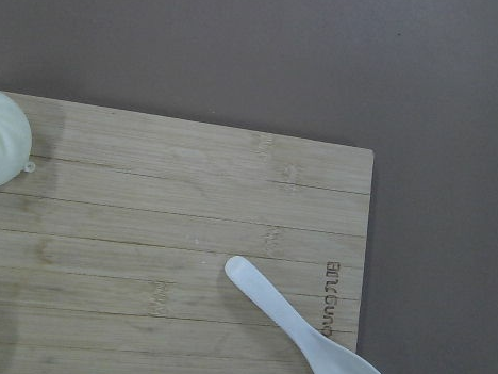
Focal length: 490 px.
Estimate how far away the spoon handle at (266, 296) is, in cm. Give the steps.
True size ~ 6.7 cm
Edge pixels: (229, 259), (301, 332)
Size in the image = sqrt((301 - 229)**2 + (332 - 259)**2) = 103 px
Depth = focal length * true size / size in the image = 490 * 6.7 / 103 = 31.9 cm
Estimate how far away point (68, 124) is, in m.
0.325
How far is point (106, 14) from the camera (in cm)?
35.1
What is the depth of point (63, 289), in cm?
31.5
